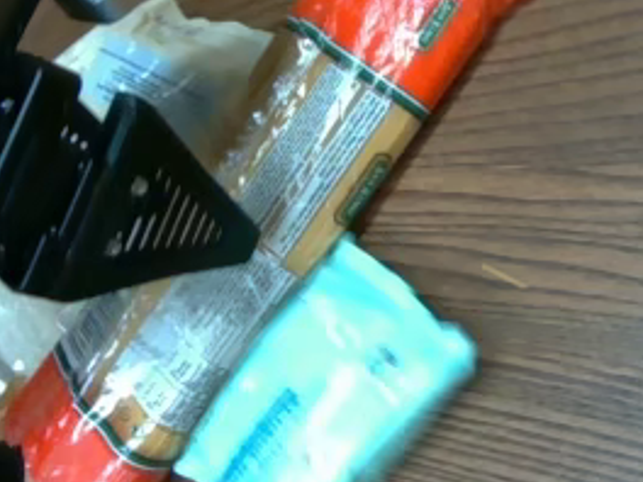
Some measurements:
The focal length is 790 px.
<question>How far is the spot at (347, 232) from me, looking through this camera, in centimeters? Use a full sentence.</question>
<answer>Measured from the camera, the spot at (347, 232) is 32.8 cm away.</answer>
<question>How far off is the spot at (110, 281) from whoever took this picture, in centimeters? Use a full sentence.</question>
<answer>Looking through the camera, the spot at (110, 281) is about 26.3 cm away.</answer>
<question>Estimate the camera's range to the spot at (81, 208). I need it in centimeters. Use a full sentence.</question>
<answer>The camera sees the spot at (81, 208) at a depth of 24.8 cm.</answer>
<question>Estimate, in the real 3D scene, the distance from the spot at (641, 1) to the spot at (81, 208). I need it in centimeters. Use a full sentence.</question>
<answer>From the spot at (641, 1) to the spot at (81, 208) it is 21.3 cm.</answer>
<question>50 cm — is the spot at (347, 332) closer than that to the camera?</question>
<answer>yes</answer>
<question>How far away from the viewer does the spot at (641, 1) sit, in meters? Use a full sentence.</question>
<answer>Measured from the camera, the spot at (641, 1) is 0.285 m away.</answer>
